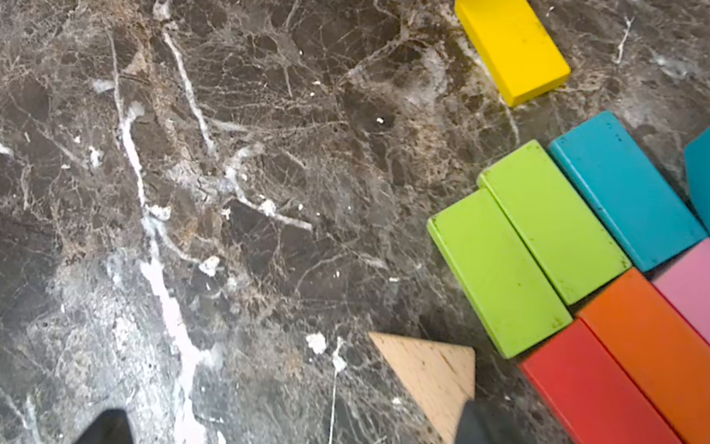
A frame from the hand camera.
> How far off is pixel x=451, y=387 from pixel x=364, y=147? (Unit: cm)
11.0
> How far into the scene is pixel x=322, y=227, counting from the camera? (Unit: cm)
25.8
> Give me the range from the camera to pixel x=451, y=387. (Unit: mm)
212
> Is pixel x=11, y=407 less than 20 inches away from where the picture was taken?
Yes.
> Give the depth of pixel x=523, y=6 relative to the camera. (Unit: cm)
25.5
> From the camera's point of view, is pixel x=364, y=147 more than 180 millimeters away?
Yes.
